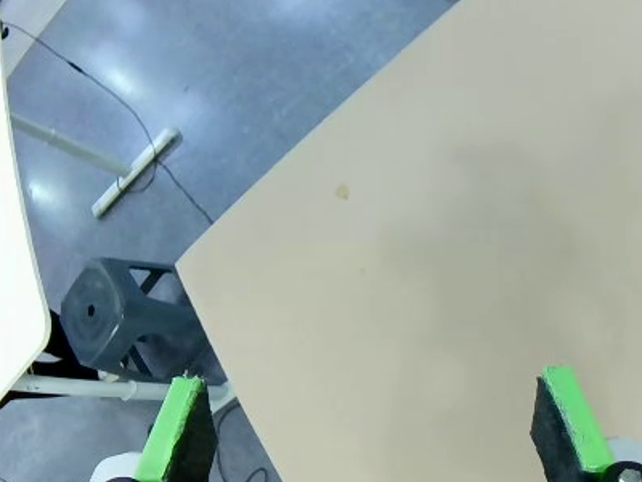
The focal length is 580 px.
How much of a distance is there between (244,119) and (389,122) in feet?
4.624

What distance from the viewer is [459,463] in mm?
553

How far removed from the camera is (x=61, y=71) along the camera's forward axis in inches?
109.90

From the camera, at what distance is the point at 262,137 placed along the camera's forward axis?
1.964 metres

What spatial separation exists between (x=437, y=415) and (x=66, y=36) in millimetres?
3061

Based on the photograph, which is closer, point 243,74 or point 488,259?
point 488,259

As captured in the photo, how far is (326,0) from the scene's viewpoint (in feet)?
6.532

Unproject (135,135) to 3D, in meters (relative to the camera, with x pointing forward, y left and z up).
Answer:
(2.306, 0.772, 0.428)

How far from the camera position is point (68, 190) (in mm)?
2465

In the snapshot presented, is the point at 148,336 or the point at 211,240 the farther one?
the point at 148,336

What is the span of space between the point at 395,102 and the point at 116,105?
2048mm

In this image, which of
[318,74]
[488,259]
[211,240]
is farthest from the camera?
[318,74]

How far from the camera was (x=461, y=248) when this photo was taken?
2.002ft

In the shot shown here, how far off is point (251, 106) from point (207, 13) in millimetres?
599

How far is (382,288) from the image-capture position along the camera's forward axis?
0.645m

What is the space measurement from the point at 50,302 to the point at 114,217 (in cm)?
51.5

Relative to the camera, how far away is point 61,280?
2334 millimetres

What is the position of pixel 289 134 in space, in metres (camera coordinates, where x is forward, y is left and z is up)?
(1.911, 0.107, 0.353)

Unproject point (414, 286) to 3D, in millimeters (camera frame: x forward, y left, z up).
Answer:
(626, -101, -50)

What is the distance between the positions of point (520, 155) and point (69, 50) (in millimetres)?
2869

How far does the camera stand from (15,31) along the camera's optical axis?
328.9 cm

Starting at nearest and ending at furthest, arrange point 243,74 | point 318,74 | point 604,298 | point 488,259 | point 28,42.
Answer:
point 604,298
point 488,259
point 318,74
point 243,74
point 28,42

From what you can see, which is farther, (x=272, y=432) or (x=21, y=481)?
(x=21, y=481)
